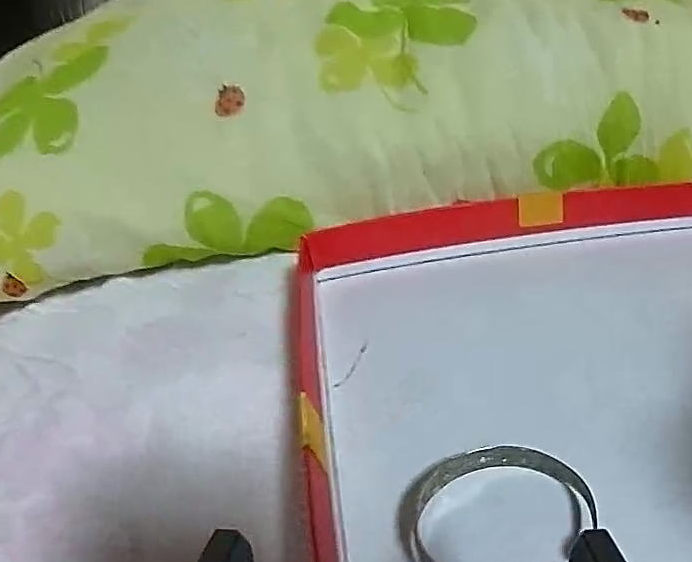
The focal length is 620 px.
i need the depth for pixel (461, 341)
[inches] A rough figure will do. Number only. 10
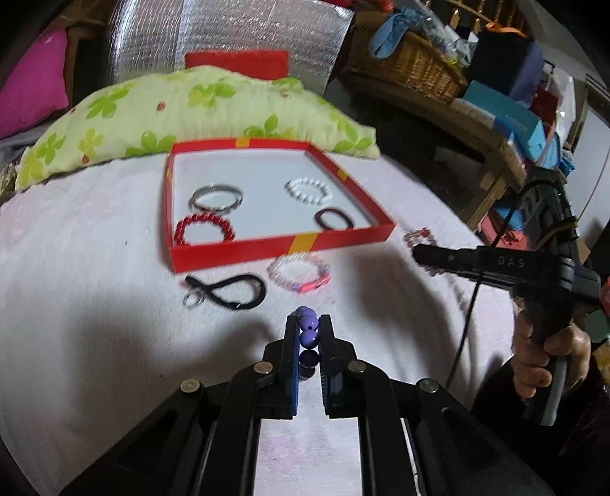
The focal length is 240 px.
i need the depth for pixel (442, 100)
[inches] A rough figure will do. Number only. 22
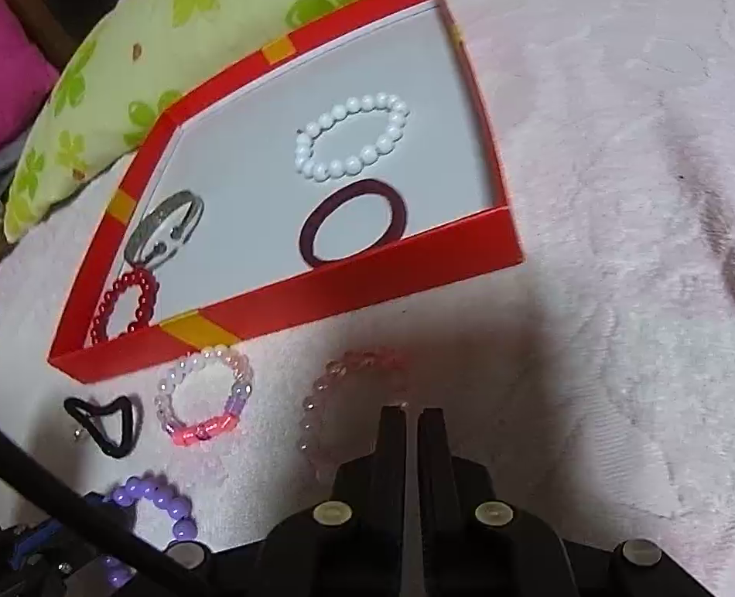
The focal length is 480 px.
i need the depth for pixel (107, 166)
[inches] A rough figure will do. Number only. 20
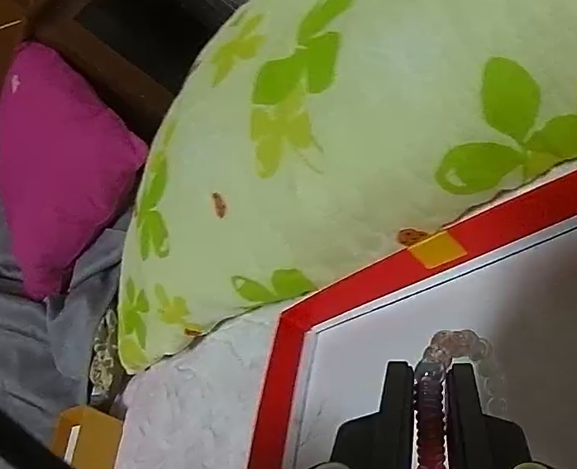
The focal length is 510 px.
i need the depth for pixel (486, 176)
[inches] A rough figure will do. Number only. 9
